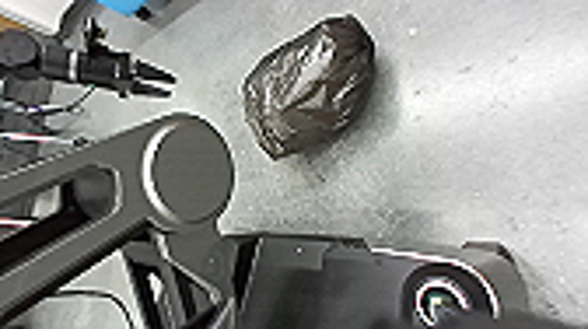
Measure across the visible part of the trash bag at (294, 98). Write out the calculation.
Actual size ~ 32.1 cm
Edges: (252, 124), (372, 52)
Apparent size = sqrt((372 - 252)**2 + (124 - 52)**2) = 140 px
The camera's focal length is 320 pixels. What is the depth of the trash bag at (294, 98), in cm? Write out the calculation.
Depth = focal length * actual size / apparent size = 320 * 32.1 / 140 = 73.4 cm
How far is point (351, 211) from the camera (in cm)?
77.4
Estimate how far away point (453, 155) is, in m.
0.665
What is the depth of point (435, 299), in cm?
36.5
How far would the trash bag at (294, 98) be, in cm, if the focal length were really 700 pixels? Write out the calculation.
Depth = focal length * actual size / apparent size = 700 * 32.1 / 140 = 160.5 cm
